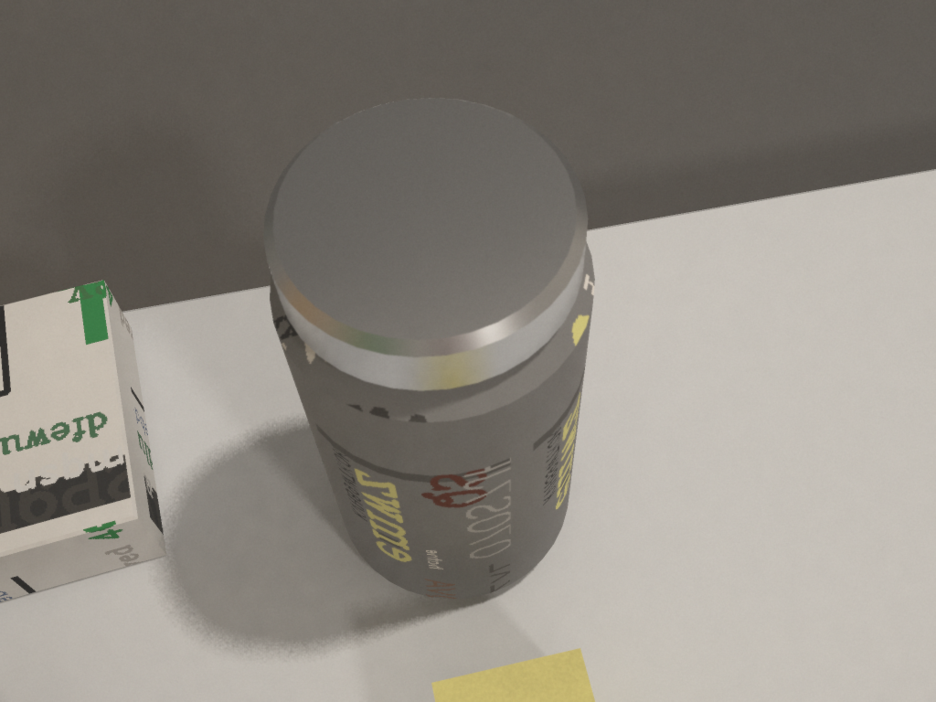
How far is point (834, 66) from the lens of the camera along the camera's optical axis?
44.1 centimetres

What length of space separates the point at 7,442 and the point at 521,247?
0.527 feet

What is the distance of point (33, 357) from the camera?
282 mm

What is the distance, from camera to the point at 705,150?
47.2 centimetres

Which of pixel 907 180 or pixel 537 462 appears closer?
pixel 537 462

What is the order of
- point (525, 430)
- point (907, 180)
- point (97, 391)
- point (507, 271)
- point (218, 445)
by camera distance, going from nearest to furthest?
point (507, 271) < point (525, 430) < point (97, 391) < point (218, 445) < point (907, 180)

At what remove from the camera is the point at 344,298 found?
172 millimetres

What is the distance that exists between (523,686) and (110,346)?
140mm

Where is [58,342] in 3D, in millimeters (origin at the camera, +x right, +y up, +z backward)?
(-109, 2, -284)

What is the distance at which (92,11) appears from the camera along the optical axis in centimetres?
35.0

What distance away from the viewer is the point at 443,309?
171 mm

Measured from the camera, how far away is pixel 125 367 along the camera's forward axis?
29.2 centimetres

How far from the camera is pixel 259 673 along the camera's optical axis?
26.4cm

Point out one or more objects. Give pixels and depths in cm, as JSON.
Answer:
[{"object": "jar", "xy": [437, 334], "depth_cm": 16.8}]

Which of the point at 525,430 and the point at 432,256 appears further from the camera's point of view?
the point at 525,430

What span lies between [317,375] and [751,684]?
0.142m

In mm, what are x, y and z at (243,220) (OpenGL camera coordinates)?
(-95, 55, -453)

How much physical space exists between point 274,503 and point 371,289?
0.130 meters
